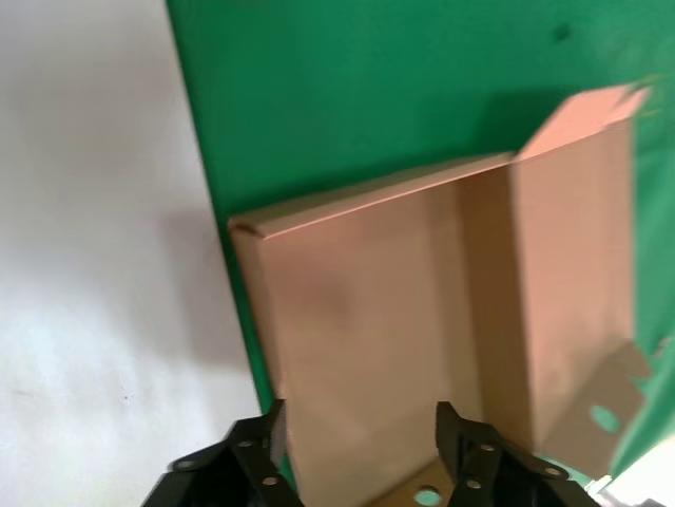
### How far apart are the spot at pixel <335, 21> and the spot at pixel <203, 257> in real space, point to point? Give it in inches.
5.7

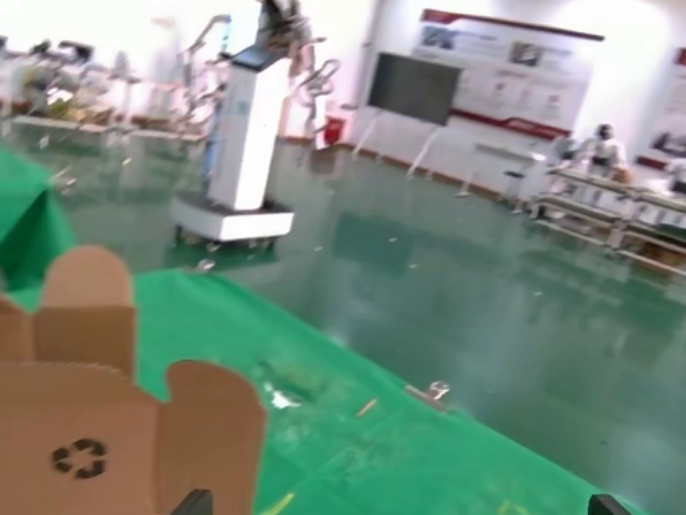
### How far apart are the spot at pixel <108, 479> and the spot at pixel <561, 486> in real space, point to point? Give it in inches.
22.8

